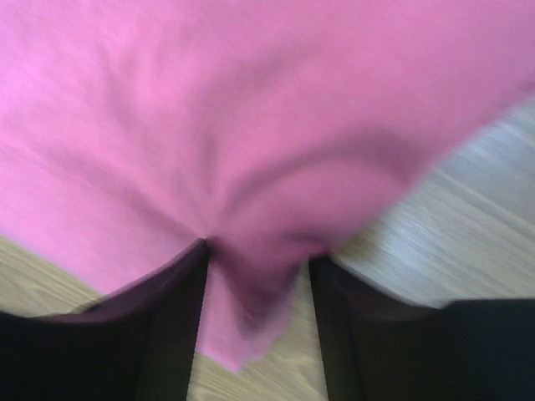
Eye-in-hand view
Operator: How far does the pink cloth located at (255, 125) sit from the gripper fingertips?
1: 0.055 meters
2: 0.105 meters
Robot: 1: 0.055 meters
